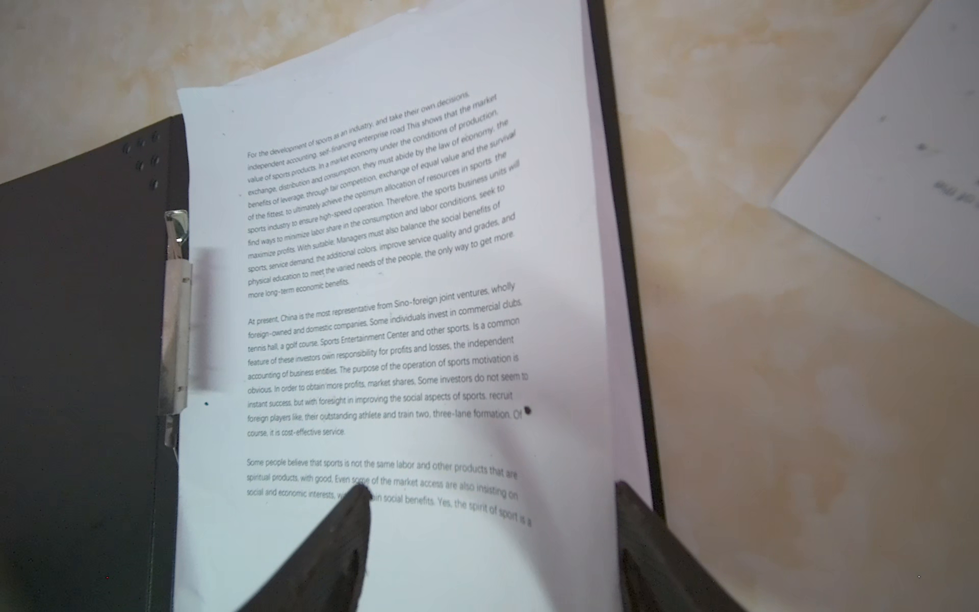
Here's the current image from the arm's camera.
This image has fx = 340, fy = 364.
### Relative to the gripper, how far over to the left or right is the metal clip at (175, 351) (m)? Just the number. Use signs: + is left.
+0.165

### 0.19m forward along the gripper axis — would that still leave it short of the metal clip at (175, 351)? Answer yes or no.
No.

